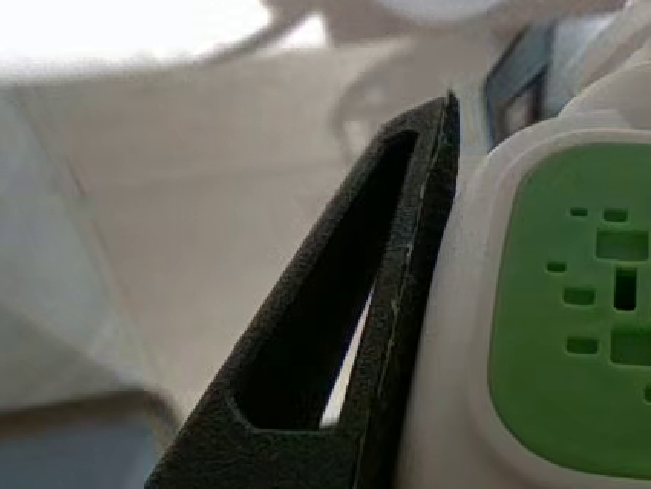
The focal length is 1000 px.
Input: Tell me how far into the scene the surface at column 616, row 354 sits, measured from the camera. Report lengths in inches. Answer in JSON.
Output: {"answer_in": 2.9}
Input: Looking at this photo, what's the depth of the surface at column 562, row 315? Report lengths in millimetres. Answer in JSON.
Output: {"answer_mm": 75}
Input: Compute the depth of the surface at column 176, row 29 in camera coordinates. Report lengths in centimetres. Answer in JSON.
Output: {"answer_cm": 30.1}
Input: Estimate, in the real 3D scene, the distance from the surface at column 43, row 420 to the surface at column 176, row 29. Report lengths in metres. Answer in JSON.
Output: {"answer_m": 1.207}
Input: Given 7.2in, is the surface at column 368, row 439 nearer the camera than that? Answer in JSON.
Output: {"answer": true}
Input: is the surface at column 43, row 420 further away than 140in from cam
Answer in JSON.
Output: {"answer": false}
